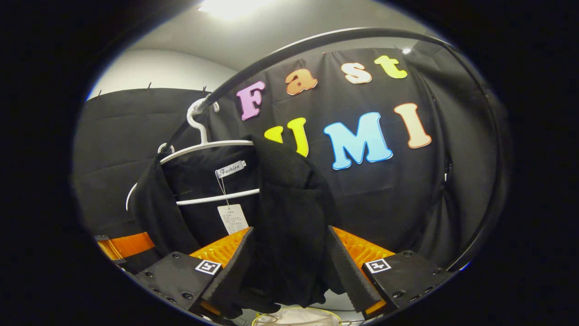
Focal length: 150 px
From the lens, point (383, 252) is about seventy-one millimetres away.
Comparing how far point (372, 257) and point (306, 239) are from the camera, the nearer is point (372, 257).
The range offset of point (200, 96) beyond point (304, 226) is eight hundred forty-eight millimetres.
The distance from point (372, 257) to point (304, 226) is one hundred thirty-six millimetres.
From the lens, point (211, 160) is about two hundred thirty-two millimetres away.
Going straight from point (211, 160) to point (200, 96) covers one thousand two hundred sixty-seven millimetres.
